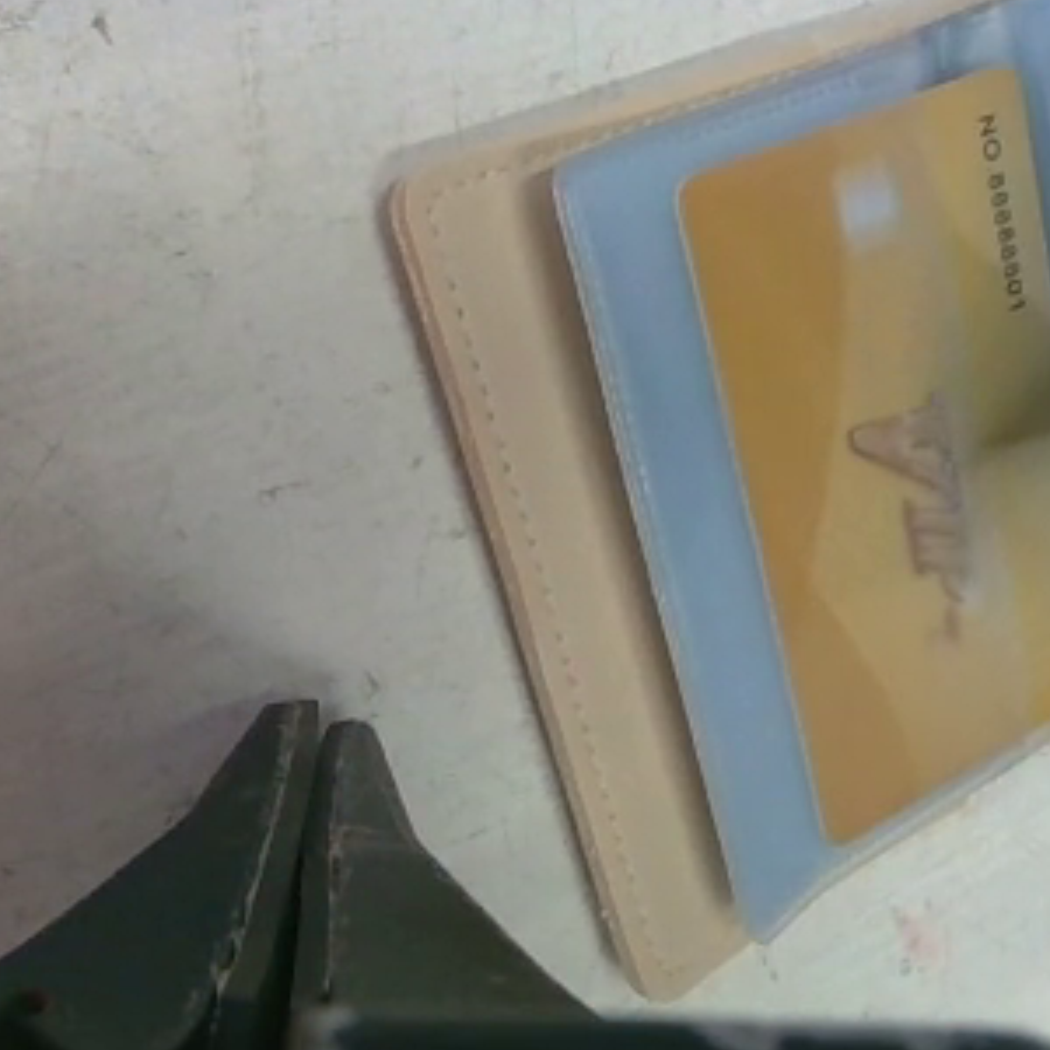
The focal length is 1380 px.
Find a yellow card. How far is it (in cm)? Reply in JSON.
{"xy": [873, 257], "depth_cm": 16.6}
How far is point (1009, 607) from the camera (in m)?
0.184
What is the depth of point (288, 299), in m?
0.145
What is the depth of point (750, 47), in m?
0.163
